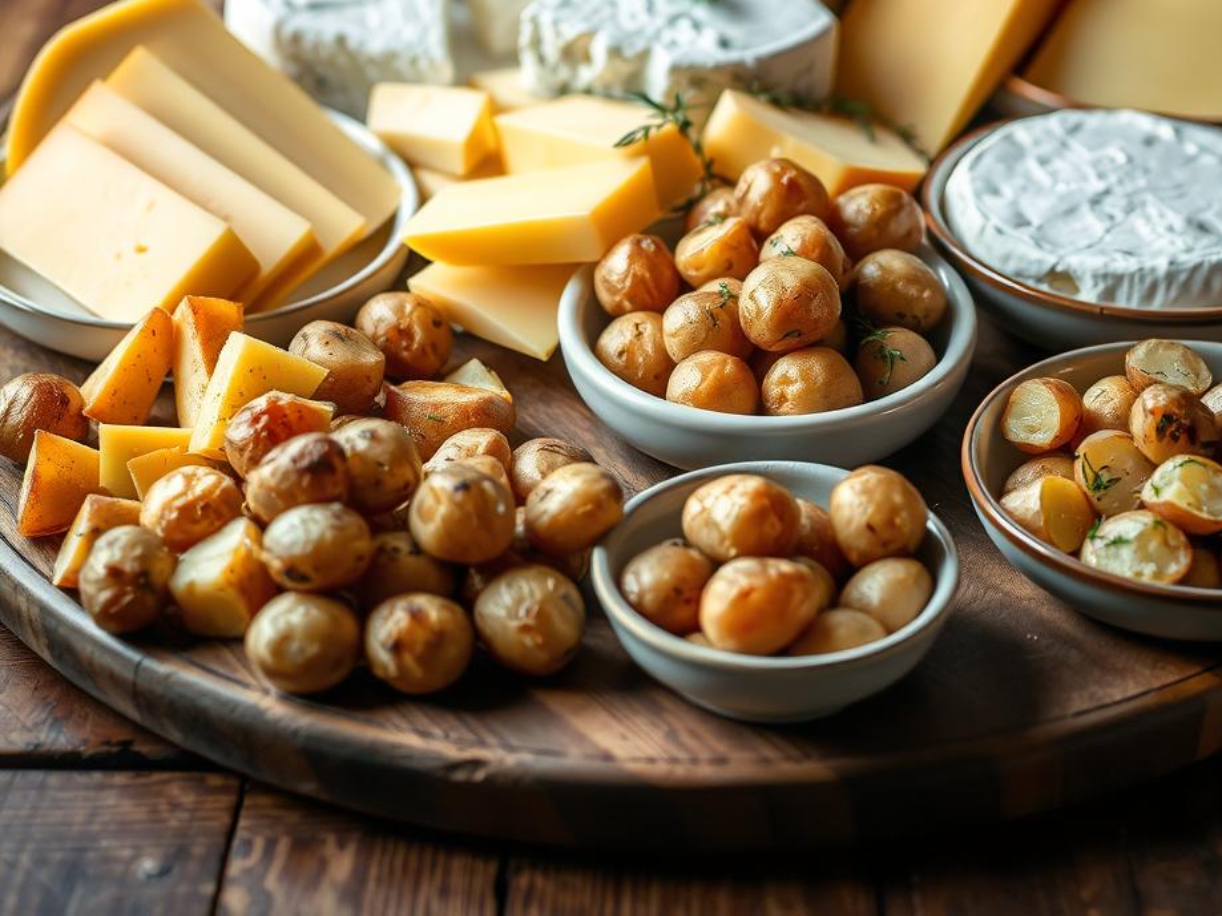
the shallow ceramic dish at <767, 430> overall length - 4.9in
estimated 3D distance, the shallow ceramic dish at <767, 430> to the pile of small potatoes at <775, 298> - 1.7in
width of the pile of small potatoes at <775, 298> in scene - 4.6in
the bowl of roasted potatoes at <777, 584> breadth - 4.2in
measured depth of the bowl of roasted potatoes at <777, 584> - 30.4in
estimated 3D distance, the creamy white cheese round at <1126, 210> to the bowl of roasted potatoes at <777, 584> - 10.4in
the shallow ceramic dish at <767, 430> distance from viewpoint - 34.0in
